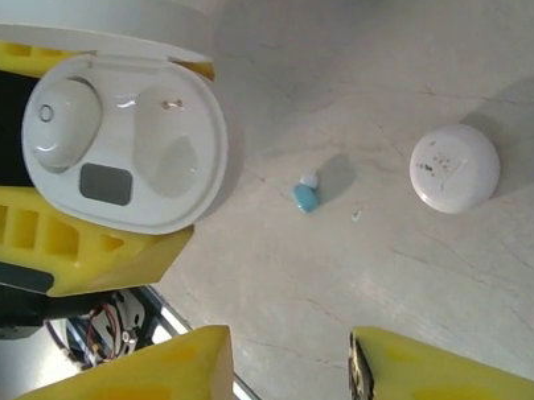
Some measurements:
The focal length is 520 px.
(1) What width must the gripper clear to close on the seated white earbud near x=64, y=122?
Solution: 2.1 cm
